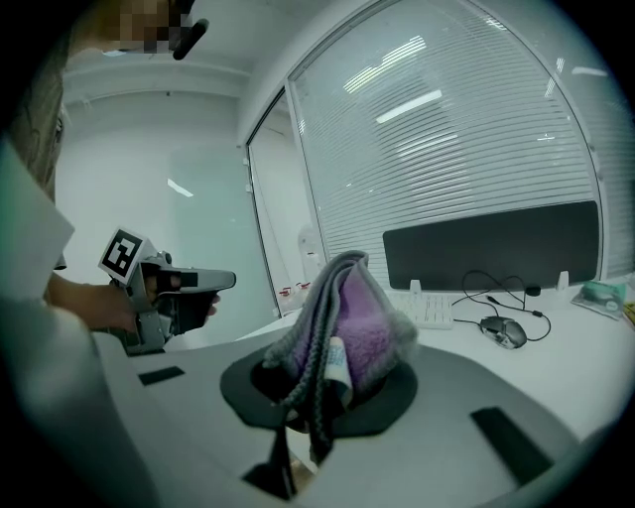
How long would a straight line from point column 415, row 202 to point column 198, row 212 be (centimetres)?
about 182.3 centimetres
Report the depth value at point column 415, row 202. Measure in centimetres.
about 49.4 centimetres
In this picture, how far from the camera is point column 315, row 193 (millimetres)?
about 857 millimetres
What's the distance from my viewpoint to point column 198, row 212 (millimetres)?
about 1302 millimetres
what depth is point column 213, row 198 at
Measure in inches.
about 54.5 inches
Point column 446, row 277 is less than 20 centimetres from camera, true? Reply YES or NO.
NO
